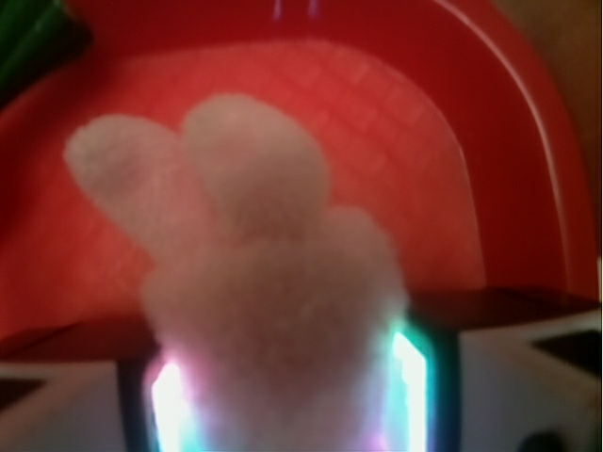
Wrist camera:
How far away from the viewer does the surface at column 538, row 52 sit (cm)? 5.7
How far away from the viewer does the surface at column 366, row 87 sit (cm)? 6.9
How far away from the viewer does the surface at column 298, row 55 sit (cm)? 6.5
How far away from the viewer does the surface at column 450, row 78 sit (cm)? 6.7
How far away from the viewer does the surface at column 578, row 238 sit (cm)? 5.4
How far away from the viewer does the surface at column 488, row 182 sit (cm)? 6.7
The surface at column 533, row 70 and the surface at column 366, row 87: distance (cm)? 3.4
How far from the camera would you say the surface at column 533, row 70 is (cm)? 5.6
